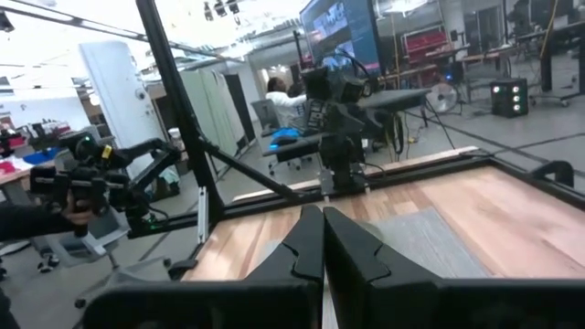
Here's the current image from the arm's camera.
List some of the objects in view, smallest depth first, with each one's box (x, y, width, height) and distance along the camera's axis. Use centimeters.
gray mat: [261, 207, 229, 71], 51.7 cm
large monitor: [301, 0, 82, 77], 133.9 cm
blue object: [269, 128, 32, 22], 140.5 cm
gray chair: [43, 151, 128, 157], 187.9 cm
black speaker box: [490, 79, 38, 39], 363.6 cm
round fan: [426, 82, 34, 31], 451.5 cm

